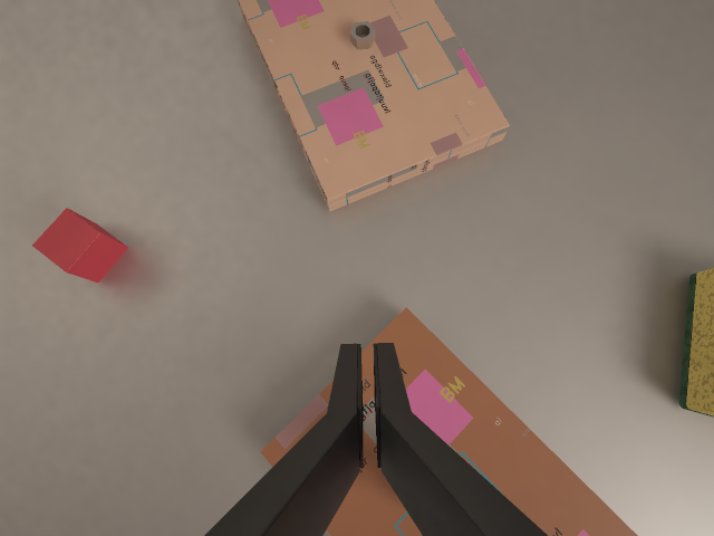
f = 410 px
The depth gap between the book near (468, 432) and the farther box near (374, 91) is 6.8cm.
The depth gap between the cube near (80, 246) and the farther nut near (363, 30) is 5.2cm.
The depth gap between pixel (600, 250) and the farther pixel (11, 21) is 7.8cm.
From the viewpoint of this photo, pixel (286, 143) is 36.1cm away.
